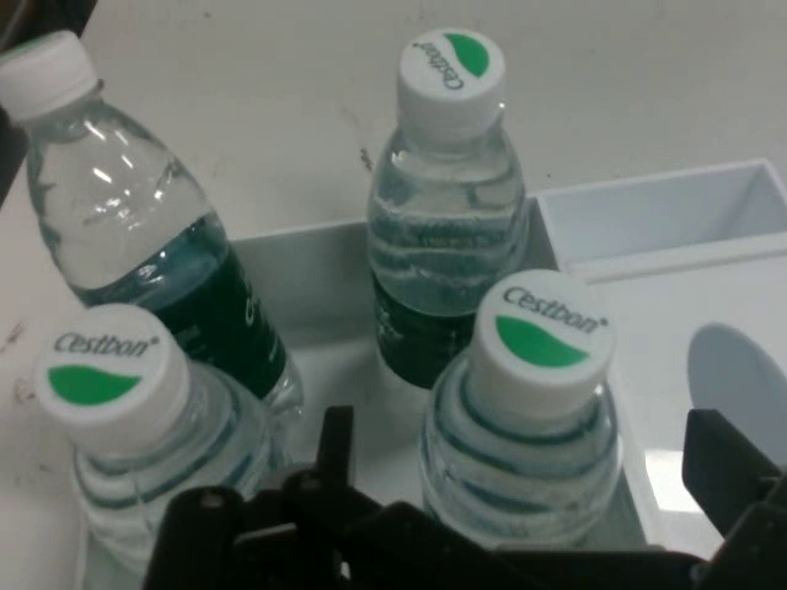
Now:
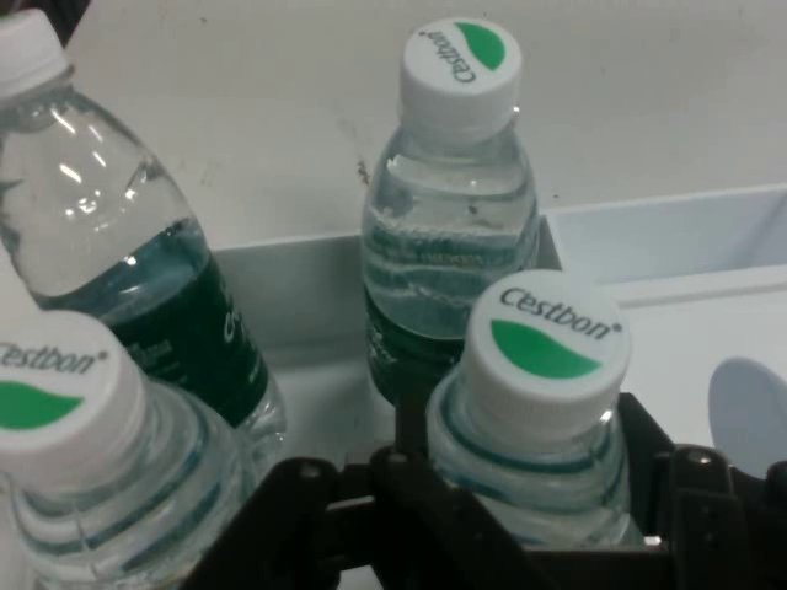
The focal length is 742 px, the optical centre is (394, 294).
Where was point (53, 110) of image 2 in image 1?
[86, 121]
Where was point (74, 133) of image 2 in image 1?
[104, 140]
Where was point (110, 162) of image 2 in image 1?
[137, 165]
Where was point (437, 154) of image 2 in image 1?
[432, 151]
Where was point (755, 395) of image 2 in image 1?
[730, 356]
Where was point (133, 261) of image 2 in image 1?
[163, 255]
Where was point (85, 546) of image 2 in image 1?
[140, 500]
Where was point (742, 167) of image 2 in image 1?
[726, 142]
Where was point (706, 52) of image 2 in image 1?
[691, 30]
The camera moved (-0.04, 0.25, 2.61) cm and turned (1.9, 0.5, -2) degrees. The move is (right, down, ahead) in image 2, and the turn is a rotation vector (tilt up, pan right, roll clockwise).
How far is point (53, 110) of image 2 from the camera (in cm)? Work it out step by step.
Match in image 1: (86, 121)
Lens distortion: small
Without the rotation = (86, 121) rotated by (-1.9, -0.5, 2) degrees = (86, 135)
Parallax in x = 86 - 53 = 33 px
Pixels from centre = 86 - 394 = -308 px
Depth = (focal length · move right - pixels from centre · move ahead) / parallax = (742 · (-0.04) - (-308) · 2.61) / 33 = (-29.68 - (-803.88)) / 33 = 774.2 / 33 = 23.5 cm
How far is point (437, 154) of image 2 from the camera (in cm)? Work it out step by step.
Match in image 1: (432, 151)
Lens distortion: small
Without the rotation = (432, 151) rotated by (-1.9, -0.5, 2) degrees = (430, 178)
Parallax in y = 178 - 154 = 24 px
Pixels from centre = 178 - 294 = -116 px
Depth = (focal length · move down - pixels from centre · move ahead) / parallax = (742 · 0.25 - (-116) · 2.61) / 24 = (185.5 - (-302.76)) / 24 = 488.26 / 24 = 20.3 cm
